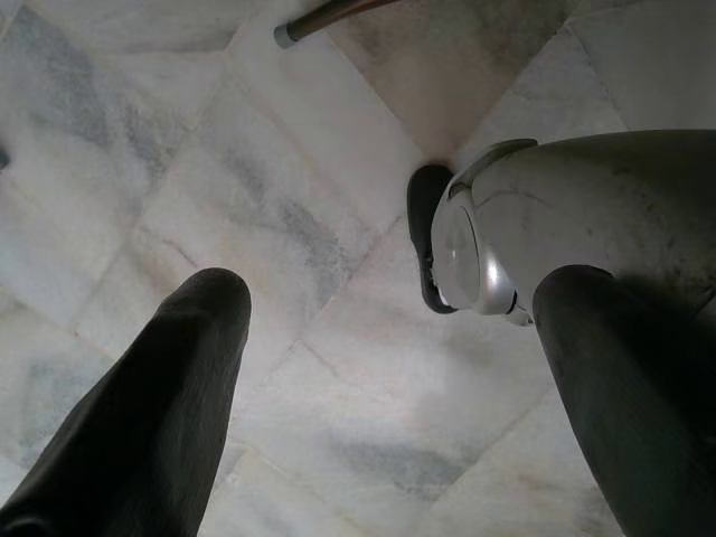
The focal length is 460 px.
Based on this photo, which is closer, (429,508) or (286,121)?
(286,121)

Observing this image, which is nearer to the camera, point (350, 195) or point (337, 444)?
point (350, 195)

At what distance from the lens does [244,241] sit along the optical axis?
0.623 meters

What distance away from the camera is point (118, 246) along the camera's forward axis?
0.636 metres

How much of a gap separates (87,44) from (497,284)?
2.018 feet

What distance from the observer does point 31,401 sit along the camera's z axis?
0.701 m

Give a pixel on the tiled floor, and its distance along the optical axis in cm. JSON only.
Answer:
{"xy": [134, 168], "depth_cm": 61.1}

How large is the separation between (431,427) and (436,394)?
54mm

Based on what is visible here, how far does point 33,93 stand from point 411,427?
69.1 centimetres

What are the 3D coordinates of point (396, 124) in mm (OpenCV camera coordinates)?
(44, -180, 579)

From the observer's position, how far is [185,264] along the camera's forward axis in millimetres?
636

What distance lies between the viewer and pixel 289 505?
706 millimetres

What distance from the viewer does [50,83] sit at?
0.593m

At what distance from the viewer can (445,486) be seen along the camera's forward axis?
2.245 ft

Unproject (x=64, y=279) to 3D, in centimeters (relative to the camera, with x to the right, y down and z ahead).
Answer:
(-43.1, 1.9, 65.3)

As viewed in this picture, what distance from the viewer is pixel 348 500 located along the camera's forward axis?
0.698 metres

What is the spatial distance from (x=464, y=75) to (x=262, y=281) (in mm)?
377

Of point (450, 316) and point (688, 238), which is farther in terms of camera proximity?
point (450, 316)
